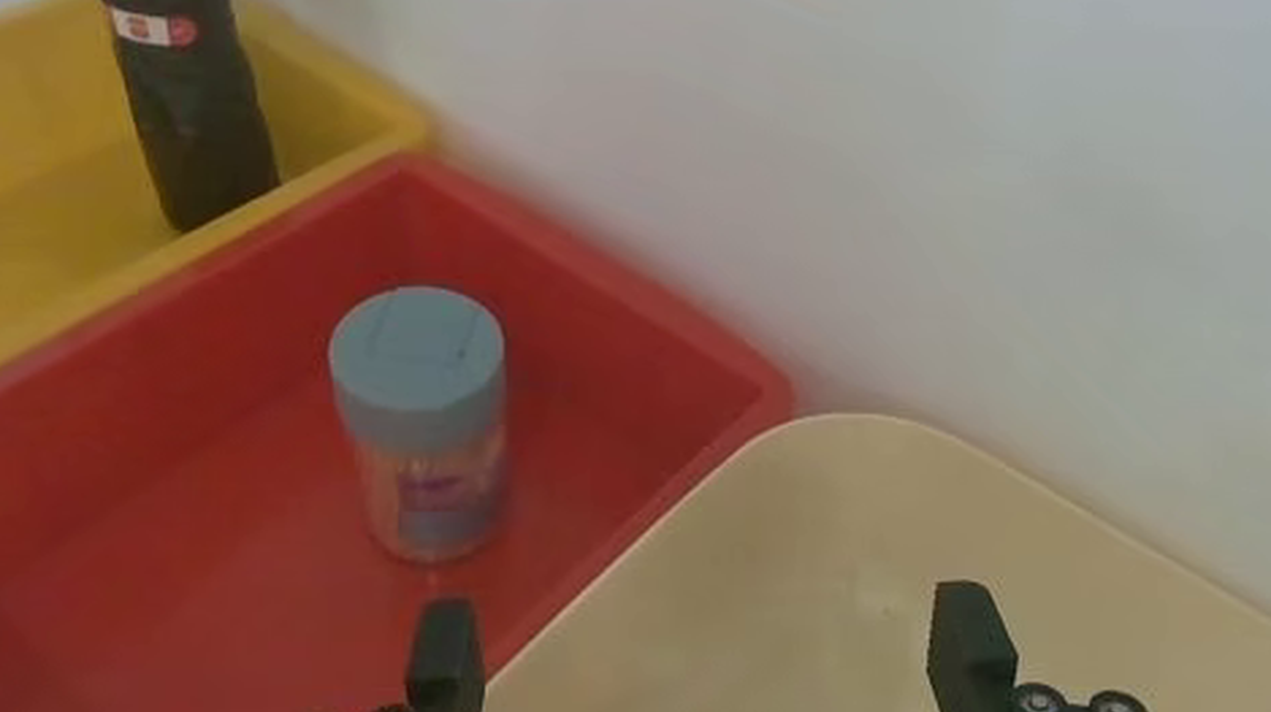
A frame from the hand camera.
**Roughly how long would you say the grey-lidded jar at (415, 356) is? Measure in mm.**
87

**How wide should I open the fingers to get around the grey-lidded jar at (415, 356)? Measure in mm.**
43

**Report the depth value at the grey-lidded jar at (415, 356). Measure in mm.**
298

